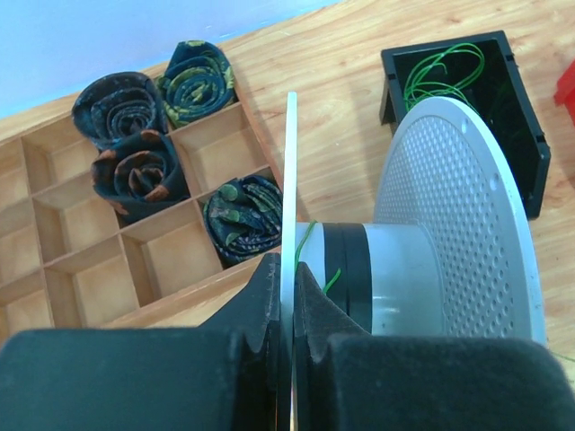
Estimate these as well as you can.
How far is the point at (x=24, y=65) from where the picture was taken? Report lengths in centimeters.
Measured from the camera, the point at (x=24, y=65) is 47.3 centimeters away.
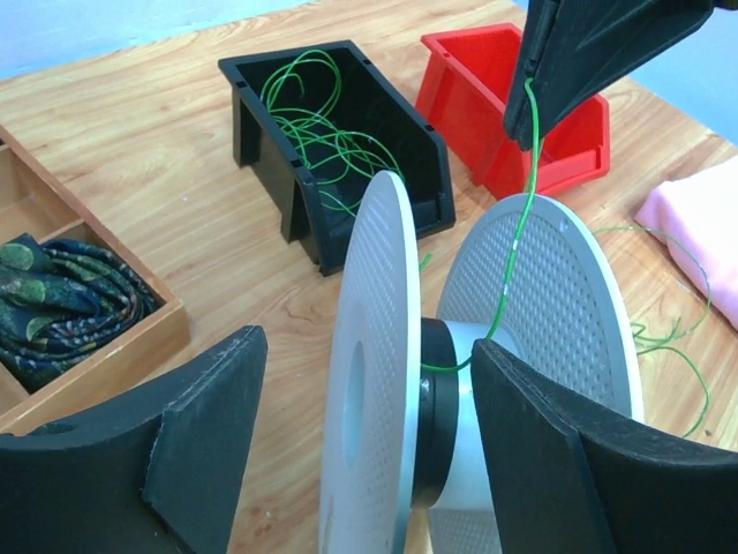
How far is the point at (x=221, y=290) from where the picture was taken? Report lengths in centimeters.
Measured from the camera, the point at (x=221, y=290) is 35.2 centimeters away.
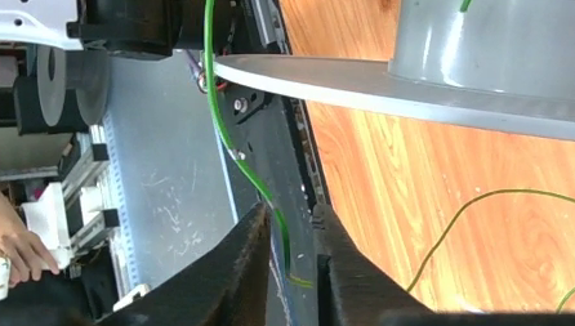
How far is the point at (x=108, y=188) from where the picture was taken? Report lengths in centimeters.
Measured from the camera, the point at (x=108, y=188) is 93.6 centimeters away.
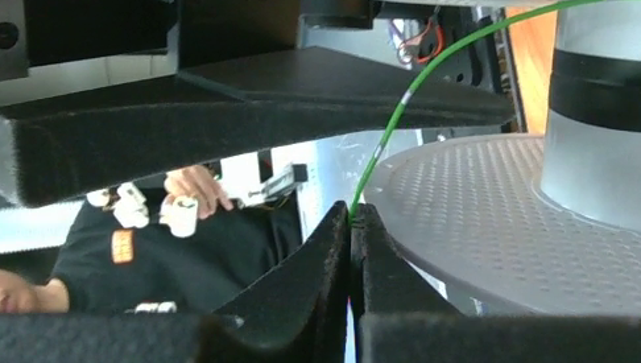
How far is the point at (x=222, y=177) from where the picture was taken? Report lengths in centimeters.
Measured from the camera, the point at (x=222, y=177) is 123.4 centimeters away.
